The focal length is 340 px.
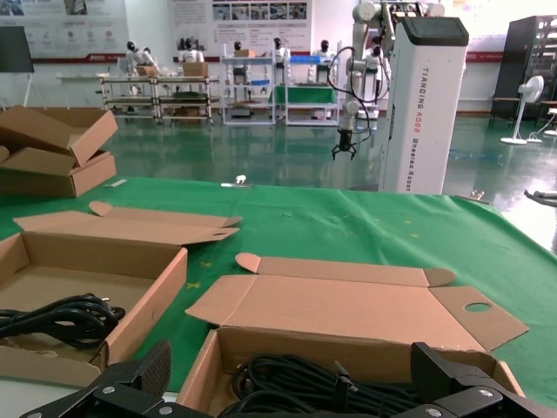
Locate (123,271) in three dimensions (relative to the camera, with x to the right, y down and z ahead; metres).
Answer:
(-0.217, 0.084, 0.469)

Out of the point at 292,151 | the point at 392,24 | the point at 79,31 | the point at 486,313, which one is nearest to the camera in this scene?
the point at 486,313

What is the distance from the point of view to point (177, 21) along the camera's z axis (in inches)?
213.71

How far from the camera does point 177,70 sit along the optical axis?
5.435m

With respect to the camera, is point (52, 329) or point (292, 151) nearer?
point (52, 329)

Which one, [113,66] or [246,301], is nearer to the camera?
[246,301]

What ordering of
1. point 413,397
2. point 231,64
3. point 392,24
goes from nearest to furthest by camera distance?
point 413,397, point 392,24, point 231,64

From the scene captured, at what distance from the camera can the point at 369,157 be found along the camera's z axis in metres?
3.884

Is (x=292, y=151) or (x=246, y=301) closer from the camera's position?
(x=246, y=301)

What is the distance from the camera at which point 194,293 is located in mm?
442

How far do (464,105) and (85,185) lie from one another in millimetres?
6187

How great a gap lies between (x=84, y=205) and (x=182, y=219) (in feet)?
0.769

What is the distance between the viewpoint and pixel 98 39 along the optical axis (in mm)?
5622

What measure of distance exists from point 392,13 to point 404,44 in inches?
17.44

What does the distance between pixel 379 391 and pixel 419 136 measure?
1396 millimetres

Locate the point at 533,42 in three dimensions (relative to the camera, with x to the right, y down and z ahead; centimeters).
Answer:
(350.1, -232.4, 466.6)

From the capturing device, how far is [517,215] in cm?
244.4

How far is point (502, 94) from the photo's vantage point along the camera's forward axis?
525.4 cm

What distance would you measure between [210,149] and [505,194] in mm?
3098

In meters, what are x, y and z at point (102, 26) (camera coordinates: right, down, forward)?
(-2.930, -3.026, 5.555)

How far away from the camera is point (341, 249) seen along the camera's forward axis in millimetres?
562

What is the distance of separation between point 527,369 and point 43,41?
7424 millimetres

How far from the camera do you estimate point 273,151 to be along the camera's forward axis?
4.048 m
